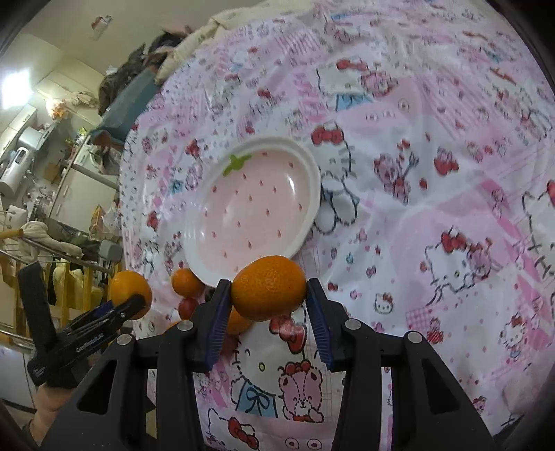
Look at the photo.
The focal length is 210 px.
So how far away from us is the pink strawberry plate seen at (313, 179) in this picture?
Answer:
20.8 centimeters.
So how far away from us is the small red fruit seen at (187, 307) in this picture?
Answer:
24.4 centimeters.
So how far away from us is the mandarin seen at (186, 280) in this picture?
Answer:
24.9 centimeters.
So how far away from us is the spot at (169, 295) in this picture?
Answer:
29.2 centimeters.
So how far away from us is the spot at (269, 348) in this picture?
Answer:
18.6 centimeters.
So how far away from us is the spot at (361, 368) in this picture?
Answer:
5.1 centimeters.
